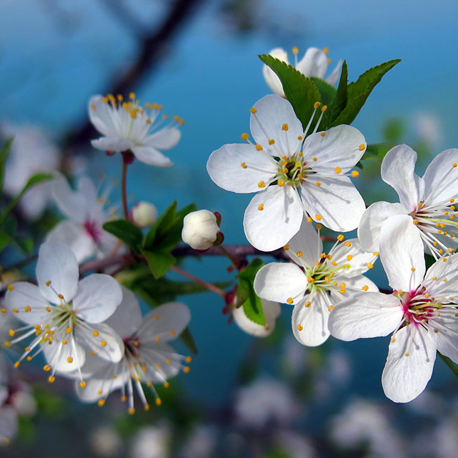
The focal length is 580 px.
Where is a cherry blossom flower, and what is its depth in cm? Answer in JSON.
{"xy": [417, 312], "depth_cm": 8.3}
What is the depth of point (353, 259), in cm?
8.5
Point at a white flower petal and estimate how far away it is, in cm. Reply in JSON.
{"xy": [407, 365], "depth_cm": 8.3}
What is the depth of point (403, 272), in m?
0.080
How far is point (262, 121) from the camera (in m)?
0.084
